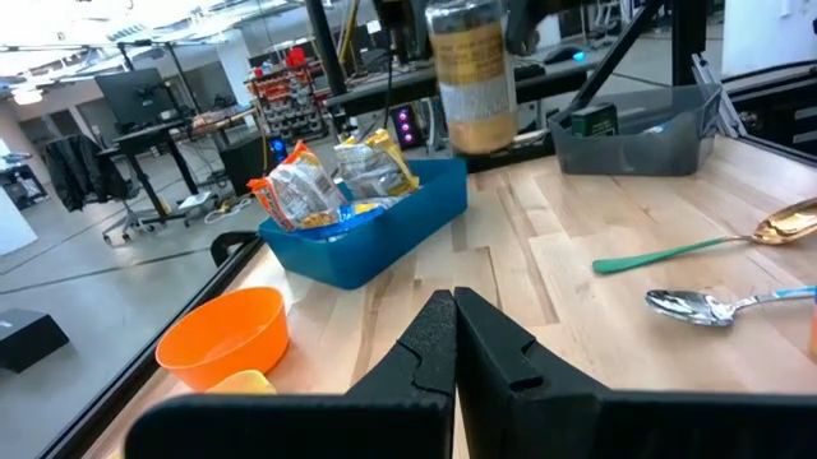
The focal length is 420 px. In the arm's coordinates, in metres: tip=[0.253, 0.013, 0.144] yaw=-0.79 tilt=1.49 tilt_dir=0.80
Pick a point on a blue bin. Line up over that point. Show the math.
Blue bin: pixel (341, 262)
Spot straight below the gripper: below the image
Offset right in the image ≈ -0.126 m
Offset up in the image ≈ 0.313 m
Image right, in the arm's axes = (cos(yaw), sin(yaw)) = (cos(-0.79), sin(-0.79)) = (0.704, -0.710)
Image up, in the arm's axes = (-sin(yaw), cos(yaw)) = (0.710, 0.704)
Move = offset right · image right + offset up · image up = -0.126 · (0.704, -0.710) + 0.313 · (0.710, 0.704) = (0.134, 0.310) m
Goal = tip + move = (0.253, 0.013) + (0.134, 0.310) = (0.387, 0.323) m
Length of the move = √(0.134² + 0.310²) = 0.338 m
Lined up before moving (within 0.02 m)? 0.338 ≥ 0.02, so no
